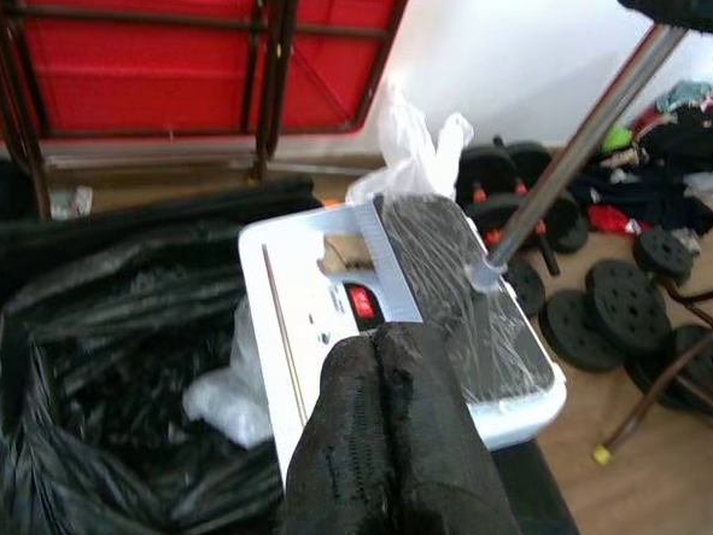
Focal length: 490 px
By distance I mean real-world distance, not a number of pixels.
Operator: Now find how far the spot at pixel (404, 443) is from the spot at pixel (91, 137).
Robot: About 0.913 m
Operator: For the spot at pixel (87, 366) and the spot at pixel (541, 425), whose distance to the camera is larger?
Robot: The spot at pixel (87, 366)
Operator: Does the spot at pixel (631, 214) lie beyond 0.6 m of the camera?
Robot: Yes
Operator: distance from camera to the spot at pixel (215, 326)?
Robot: About 0.731 m
